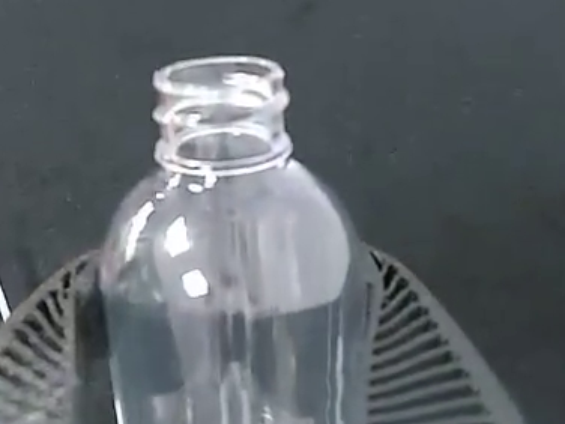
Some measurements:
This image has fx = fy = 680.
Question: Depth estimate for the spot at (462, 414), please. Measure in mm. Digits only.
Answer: 89

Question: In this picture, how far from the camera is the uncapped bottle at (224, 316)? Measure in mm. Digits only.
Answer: 102

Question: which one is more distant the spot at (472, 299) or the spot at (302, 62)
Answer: spot at (302, 62)

